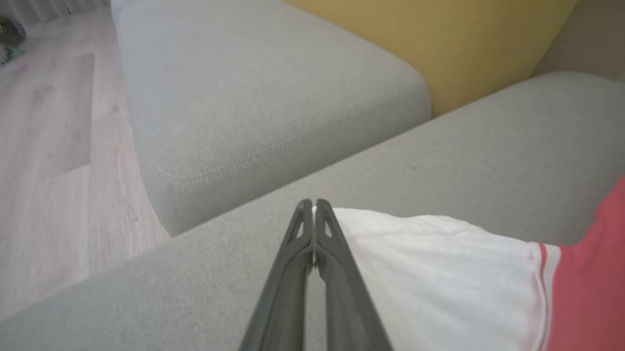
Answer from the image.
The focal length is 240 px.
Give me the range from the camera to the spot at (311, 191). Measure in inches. 10.5 in
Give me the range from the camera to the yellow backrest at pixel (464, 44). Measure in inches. 17.4 in
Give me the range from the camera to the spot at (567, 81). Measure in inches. 16.1 in
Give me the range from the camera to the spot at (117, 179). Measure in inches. 30.0 in
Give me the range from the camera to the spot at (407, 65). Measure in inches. 20.0 in
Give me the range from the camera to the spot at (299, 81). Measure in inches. 16.3 in
